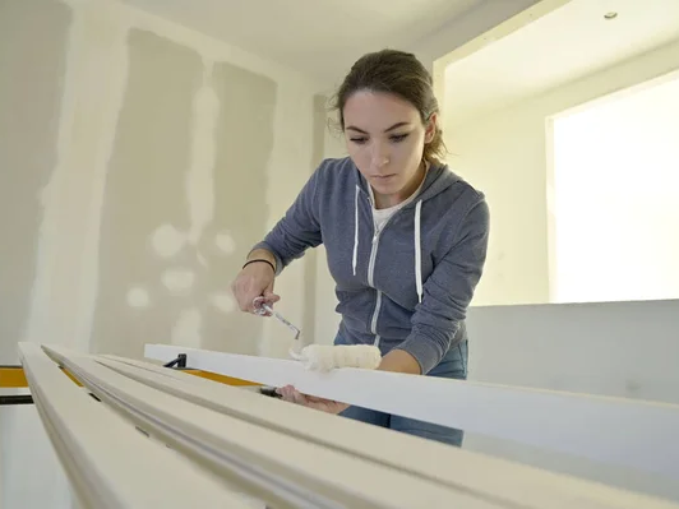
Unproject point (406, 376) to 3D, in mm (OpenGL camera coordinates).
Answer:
(79, -144, -610)

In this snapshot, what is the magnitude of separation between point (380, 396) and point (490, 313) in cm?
170

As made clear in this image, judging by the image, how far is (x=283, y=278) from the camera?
10.2 ft

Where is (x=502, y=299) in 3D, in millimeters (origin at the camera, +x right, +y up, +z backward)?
(960, -263, -3058)

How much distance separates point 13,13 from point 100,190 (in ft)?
2.80

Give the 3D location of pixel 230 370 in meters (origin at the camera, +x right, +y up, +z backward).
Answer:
(-0.22, -0.24, -1.06)

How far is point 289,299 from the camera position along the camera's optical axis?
3120 millimetres

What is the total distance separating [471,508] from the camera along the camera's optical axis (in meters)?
0.21

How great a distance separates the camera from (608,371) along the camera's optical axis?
5.84ft

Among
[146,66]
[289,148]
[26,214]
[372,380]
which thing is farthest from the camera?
[289,148]

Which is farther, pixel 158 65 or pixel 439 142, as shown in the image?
pixel 158 65

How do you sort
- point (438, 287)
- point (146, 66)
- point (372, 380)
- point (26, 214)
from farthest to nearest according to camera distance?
point (146, 66)
point (26, 214)
point (438, 287)
point (372, 380)

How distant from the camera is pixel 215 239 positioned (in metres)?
2.81

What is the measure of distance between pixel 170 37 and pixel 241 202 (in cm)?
95

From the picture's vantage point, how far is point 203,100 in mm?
2896

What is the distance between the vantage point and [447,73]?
113 inches

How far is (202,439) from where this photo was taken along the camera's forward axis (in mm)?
349

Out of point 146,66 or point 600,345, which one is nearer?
point 600,345

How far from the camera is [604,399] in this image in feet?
1.35

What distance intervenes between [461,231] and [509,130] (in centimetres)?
238

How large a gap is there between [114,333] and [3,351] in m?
0.43

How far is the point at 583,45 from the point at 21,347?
8.96ft

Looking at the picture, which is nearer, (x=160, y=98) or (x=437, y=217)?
(x=437, y=217)
